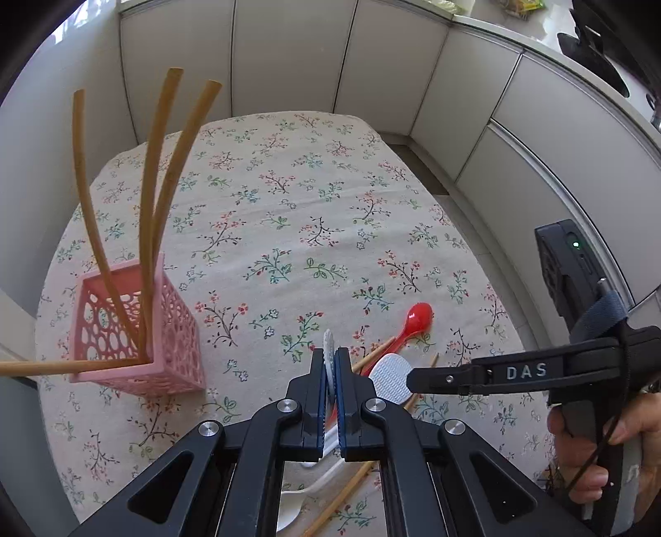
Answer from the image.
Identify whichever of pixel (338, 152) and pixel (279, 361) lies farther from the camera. Pixel (338, 152)
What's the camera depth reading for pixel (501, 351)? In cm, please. 26.2 cm
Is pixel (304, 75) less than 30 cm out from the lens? Nope
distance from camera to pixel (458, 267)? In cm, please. 31.1 cm
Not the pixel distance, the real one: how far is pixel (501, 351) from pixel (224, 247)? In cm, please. 36.0 cm
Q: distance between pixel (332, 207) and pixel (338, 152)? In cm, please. 15.5 cm
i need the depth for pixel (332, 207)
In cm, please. 33.0 cm
